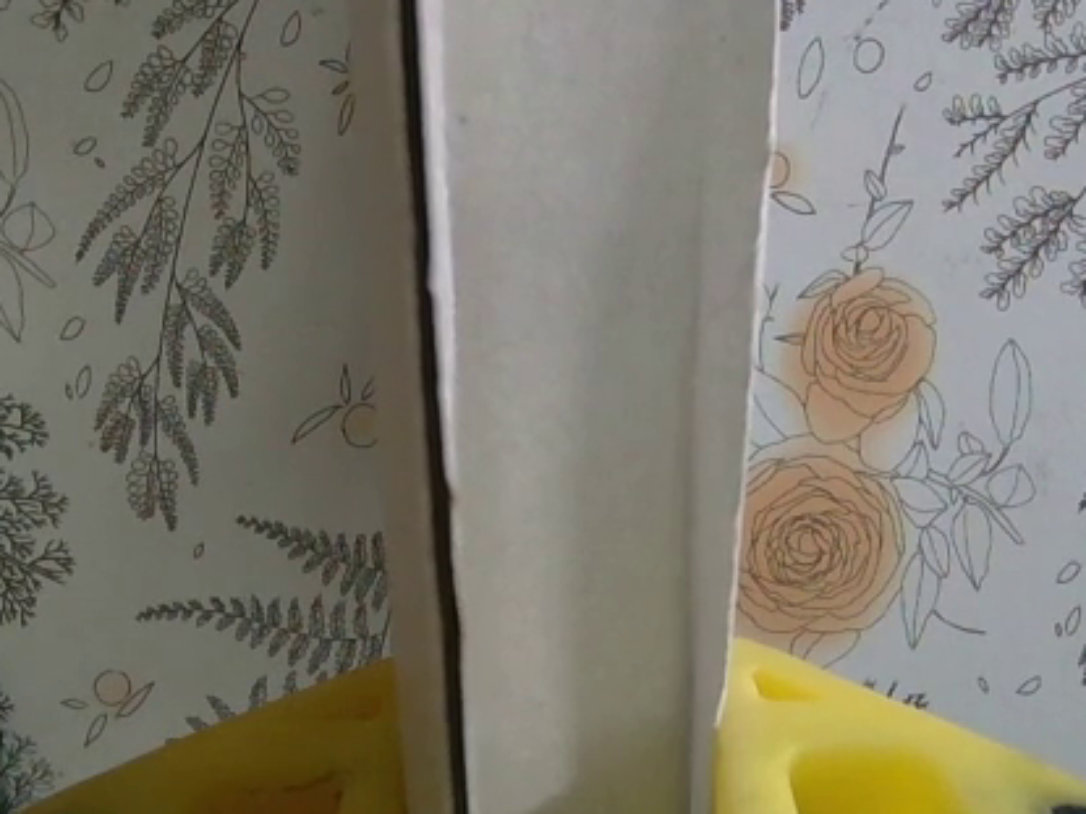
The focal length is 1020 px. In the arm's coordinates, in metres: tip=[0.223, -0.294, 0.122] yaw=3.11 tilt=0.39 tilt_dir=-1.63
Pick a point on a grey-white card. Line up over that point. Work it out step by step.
Grey-white card: pixel (592, 221)
Spot straight below the gripper: (567, 699)
Error right in the picture ≈ 0.002 m
Error up in the picture ≈ 0.042 m
Picture right, in the arm's axes = (cos(yaw), sin(yaw)) = (cos(3.11), sin(3.11)) = (-1.000, 0.032)
Picture up, in the arm's axes = (-sin(yaw), cos(yaw)) = (-0.032, -1.000)
Move = error right × picture right + error up × picture up = 0.002 × (-1.000, 0.032) + 0.042 × (-0.032, -1.000) = (-0.003, -0.042) m
New position = tip + move = (0.223, -0.294) + (-0.003, -0.042) = (0.220, -0.336) m
Distance to move = √((-0.003)² + (-0.042)²) = 0.042 m
Lined up before moving (within 0.02 m)? 0.042 ≥ 0.02, so no
